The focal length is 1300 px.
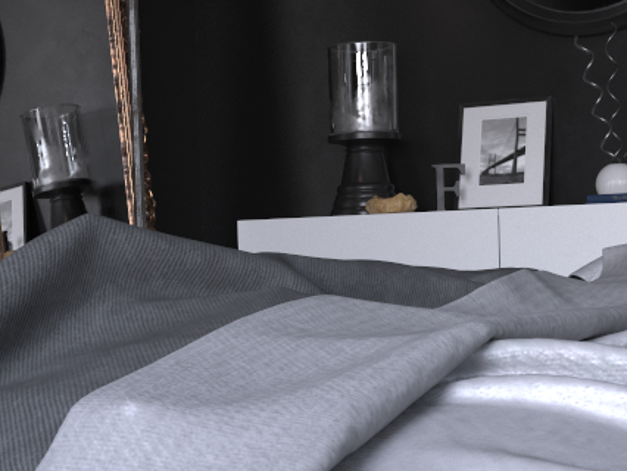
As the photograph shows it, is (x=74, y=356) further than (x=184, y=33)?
No

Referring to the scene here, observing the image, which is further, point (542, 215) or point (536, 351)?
point (542, 215)

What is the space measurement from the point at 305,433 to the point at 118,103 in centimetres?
388

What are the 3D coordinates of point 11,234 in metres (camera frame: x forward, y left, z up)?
(3.99, 0.93, 0.00)

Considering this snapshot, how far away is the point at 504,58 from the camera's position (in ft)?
15.5

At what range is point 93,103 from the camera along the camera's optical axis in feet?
14.7

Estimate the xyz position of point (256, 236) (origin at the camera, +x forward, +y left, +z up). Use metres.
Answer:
(4.44, 0.19, 0.00)

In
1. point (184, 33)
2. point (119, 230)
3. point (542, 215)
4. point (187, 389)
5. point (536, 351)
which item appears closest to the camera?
point (187, 389)

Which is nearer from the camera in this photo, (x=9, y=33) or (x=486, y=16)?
(x=9, y=33)

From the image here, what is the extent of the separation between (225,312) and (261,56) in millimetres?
4115

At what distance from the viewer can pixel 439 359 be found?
0.98m

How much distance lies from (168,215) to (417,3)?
4.06 feet

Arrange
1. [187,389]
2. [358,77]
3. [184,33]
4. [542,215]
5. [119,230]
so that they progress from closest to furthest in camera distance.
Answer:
[187,389] → [119,230] → [542,215] → [358,77] → [184,33]

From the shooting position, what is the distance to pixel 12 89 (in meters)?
4.09

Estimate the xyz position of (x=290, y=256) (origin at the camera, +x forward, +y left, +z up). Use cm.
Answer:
(138, 2, -2)

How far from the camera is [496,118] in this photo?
15.5 feet

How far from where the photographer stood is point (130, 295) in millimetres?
1189

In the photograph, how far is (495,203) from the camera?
4.64 meters

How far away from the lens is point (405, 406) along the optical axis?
93 centimetres

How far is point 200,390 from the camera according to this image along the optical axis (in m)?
0.93

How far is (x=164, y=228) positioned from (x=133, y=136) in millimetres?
1368

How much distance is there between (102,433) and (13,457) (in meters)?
0.08

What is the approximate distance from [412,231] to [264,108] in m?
1.21
